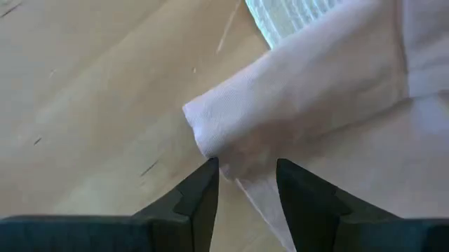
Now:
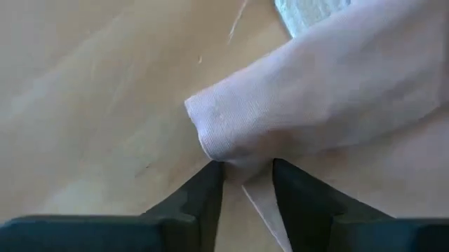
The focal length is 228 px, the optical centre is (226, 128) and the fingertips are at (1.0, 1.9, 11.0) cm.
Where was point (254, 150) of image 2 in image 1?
[244, 144]
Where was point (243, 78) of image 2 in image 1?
[230, 85]
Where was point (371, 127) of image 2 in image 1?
[345, 116]
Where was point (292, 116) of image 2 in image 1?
[273, 113]
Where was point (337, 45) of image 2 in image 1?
[307, 53]
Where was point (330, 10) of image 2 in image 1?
[302, 23]
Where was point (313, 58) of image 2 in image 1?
[287, 65]
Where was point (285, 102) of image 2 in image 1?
[266, 102]
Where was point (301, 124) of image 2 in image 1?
[281, 119]
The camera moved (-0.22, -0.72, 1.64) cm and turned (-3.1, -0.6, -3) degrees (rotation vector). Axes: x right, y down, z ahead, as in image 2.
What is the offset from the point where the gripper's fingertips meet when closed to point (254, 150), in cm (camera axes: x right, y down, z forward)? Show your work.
Match in image 1: (244, 144)
Lens distortion: small
Corrected for the turn = (244, 144) rotated by (3.1, 0.6, 3) degrees = (246, 133)
Disparity in y = 133 - 150 = -17 px
Pixels from centre = 133 - 128 = 5 px
Depth = (focal length * move down - pixels from centre * move ahead) / disparity = (228 * (-0.72) - 5 * 1.64) / (-17) = (-164.16 - 8.2) / (-17) = -172.36 / (-17) = 10.1 cm
Right of the camera = (x - centre x) * depth / focal length = (254 - 226) * 10.1 / 228 = 1.2 cm
Down from the camera = (y - centre y) * depth / focal length = (150 - 128) * 10.1 / 228 = 1.0 cm
Offset = (right, down, depth) - fingertips = (1.2, 1.0, 10.1) - (1.0, 1.9, 11.0) = (0.2, -0.9, -0.9) cm
Between the fingers? maybe
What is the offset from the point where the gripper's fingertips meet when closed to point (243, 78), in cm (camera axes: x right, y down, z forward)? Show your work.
Match in image 1: (230, 85)
Lens distortion: small
Corrected for the turn = (230, 85) rotated by (3.1, 0.6, 3) degrees = (235, 72)
Disparity in x = 235 - 243 = -8 px, too small to triangulate
Depth by eye ≈ 9.7 cm
Right of the camera = (x - centre x) * depth / focal length = (243 - 226) * 9.7 / 228 = 0.7 cm
Down from the camera = (y - centre y) * depth / focal length = (78 - 128) * 9.7 / 228 = -2.1 cm
Offset = (right, down, depth) - fingertips = (0.7, -2.1, 9.7) - (1.0, 1.9, 11.0) = (-0.3, -4.0, -1.3) cm
Between the fingers? no
